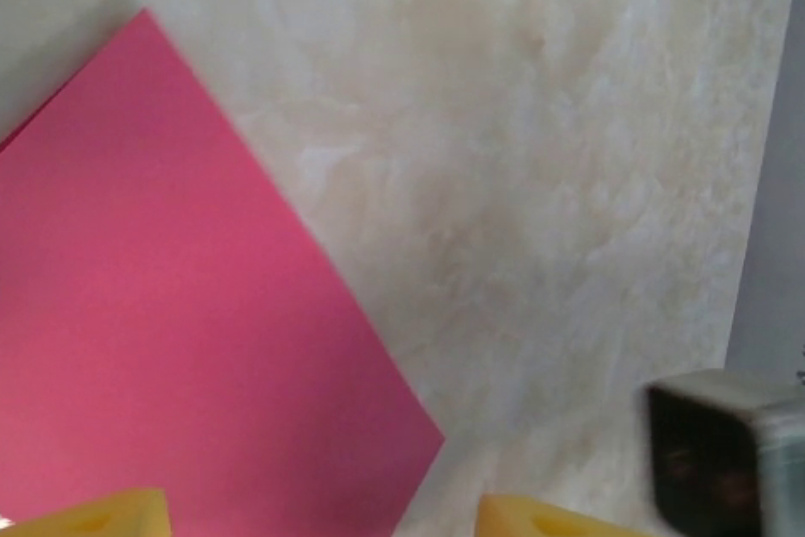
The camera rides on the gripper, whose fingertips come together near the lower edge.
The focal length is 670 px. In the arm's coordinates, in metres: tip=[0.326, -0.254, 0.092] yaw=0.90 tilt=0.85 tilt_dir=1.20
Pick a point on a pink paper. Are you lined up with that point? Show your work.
Pink paper: pixel (118, 316)
Going straight down, the gripper lands at: (57, 379)
Error right in the image ≈ 0.016 m
Error up in the image ≈ 0.011 m
Image right, in the arm's axes = (cos(yaw), sin(yaw)) = (cos(0.90), sin(0.90)) = (0.622, 0.783)
Image up, in the arm's axes = (-sin(yaw), cos(yaw)) = (-0.783, 0.622)
Move = error right × image right + error up × image up = 0.016 × (0.622, 0.783) + 0.011 × (-0.783, 0.622) = (0.001, 0.019) m
Goal = tip + move = (0.326, -0.254) + (0.001, 0.019) = (0.327, -0.235) m
Distance to move = √(0.001² + 0.019²) = 0.019 m
Lined up (within 0.02 m)? 0.019 < 0.02, so yes
